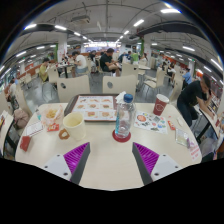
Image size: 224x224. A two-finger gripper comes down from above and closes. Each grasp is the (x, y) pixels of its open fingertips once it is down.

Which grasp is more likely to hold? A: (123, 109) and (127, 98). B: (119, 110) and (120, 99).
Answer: A

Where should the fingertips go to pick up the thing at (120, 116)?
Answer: [[119, 98], [139, 109]]

